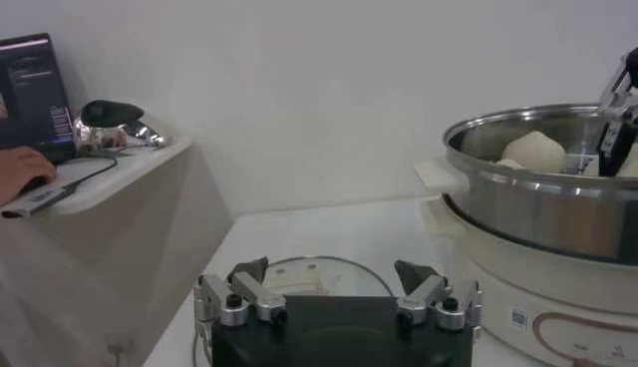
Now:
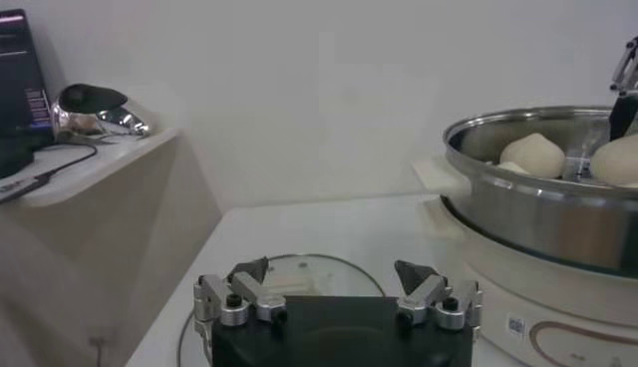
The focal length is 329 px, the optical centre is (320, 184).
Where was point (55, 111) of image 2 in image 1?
[77, 126]
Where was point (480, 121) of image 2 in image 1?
[480, 121]
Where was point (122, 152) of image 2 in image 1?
[139, 162]
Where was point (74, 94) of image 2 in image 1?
[94, 110]
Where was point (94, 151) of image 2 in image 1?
[114, 162]
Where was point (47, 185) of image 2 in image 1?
[74, 195]
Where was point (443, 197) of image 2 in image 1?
[444, 196]
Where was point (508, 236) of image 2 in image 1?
[507, 230]
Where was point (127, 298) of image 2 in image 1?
[144, 305]
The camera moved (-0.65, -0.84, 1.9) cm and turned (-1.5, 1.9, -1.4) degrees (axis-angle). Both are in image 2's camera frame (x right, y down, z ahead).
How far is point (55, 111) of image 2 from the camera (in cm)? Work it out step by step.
Match in image 1: (77, 126)
Lens distortion: small
Corrected for the turn = (77, 126) rotated by (1.5, -1.9, 1.4) degrees = (60, 109)
Shift in x = 60 - 55 = 5 px, too small to triangulate
Depth ≈ 63.6 cm
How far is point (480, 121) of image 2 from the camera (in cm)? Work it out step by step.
Match in image 1: (480, 121)
Lens distortion: small
Corrected for the turn = (480, 121) rotated by (1.5, -1.9, 1.4) degrees = (469, 117)
Shift in x = 469 - 480 = -11 px
Pixels from centre = 469 - 320 = 149 px
Depth = (focal length · move right - pixels from centre · move ahead) / shift = (329 · (-0.65) - 149 · 1.9) / (-11) = (-213.85 - 283.1) / (-11) = -496.95 / (-11) = 45.2 cm
